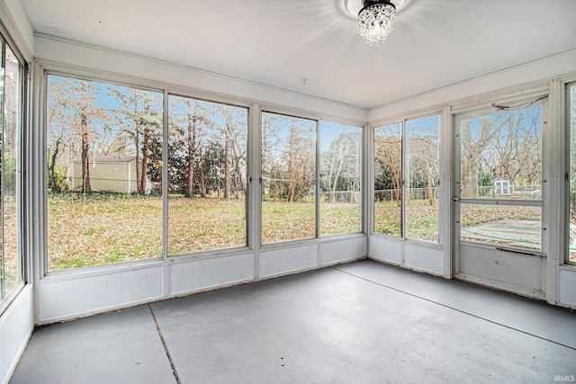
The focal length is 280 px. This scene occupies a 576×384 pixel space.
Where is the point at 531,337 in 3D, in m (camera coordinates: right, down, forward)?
(2.19, 1.31, 2.55)

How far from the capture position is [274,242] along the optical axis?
4340mm

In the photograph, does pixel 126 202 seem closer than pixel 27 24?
No

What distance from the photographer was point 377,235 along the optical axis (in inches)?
208

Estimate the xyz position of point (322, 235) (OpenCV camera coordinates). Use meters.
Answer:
(0.60, 0.75, 4.90)

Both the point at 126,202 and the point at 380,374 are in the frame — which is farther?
the point at 126,202

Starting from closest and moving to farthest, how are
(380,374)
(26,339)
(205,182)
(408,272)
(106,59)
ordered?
(380,374) < (26,339) < (106,59) < (205,182) < (408,272)

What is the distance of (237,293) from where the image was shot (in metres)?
3.64

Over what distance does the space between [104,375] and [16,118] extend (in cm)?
226

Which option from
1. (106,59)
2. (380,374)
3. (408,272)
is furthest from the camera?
(408,272)

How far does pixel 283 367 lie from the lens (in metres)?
2.16

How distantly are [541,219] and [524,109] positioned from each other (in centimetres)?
139

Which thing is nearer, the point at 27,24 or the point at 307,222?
the point at 27,24

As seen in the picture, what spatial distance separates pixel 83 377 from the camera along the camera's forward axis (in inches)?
80.4

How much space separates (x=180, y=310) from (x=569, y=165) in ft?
15.2

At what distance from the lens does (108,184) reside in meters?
3.19

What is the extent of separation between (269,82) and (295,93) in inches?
22.2

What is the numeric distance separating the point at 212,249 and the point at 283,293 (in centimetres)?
110

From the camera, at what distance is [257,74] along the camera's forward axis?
377cm

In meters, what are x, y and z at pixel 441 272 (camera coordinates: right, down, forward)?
(2.33, 1.23, 4.31)

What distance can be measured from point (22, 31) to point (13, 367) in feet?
8.78

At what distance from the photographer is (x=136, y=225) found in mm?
3354

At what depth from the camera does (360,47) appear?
119 inches
